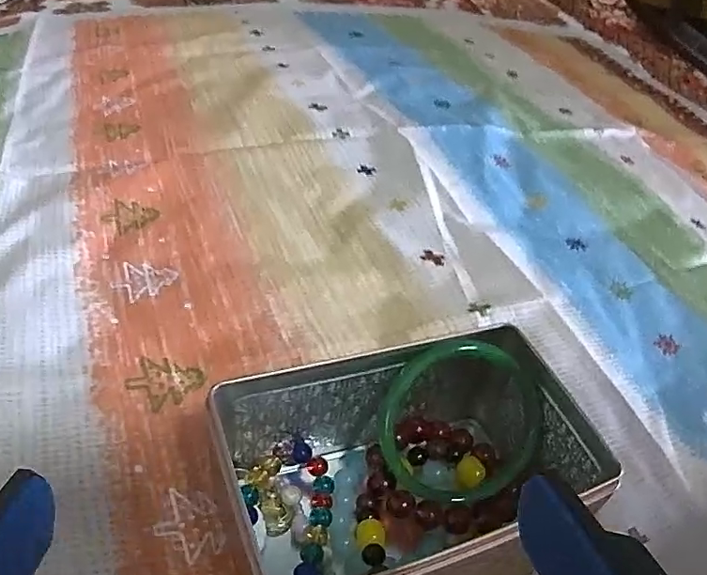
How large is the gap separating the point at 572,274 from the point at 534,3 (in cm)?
89.5

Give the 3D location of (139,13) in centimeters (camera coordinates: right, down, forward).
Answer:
(-29.3, -39.5, 71.7)

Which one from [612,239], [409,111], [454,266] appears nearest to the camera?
[454,266]

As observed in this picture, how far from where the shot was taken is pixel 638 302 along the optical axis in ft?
1.323

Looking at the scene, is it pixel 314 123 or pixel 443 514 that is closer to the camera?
pixel 443 514

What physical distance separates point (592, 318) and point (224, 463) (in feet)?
0.943

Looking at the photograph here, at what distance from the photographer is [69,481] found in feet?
0.738

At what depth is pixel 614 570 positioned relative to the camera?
0.249ft

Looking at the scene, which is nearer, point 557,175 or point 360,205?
point 360,205

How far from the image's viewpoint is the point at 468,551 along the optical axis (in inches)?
6.70

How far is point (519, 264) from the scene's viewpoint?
40.6 centimetres

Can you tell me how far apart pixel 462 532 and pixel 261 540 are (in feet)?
0.283

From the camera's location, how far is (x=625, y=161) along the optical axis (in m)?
0.589

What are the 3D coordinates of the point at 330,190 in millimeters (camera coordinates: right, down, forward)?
(-16, -74, 438)

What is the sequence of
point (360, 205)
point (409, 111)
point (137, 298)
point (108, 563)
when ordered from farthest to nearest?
point (409, 111)
point (360, 205)
point (137, 298)
point (108, 563)

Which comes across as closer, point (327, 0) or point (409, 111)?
point (409, 111)

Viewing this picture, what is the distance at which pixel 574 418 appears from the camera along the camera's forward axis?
219 millimetres

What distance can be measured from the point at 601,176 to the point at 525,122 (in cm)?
10.7

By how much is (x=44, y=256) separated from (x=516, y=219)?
35.5 cm

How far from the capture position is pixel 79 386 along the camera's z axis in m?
0.266

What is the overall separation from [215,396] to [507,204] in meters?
0.341

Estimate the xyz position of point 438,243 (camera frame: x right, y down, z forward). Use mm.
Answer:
(61, -31, 408)

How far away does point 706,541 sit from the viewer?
24.2 cm
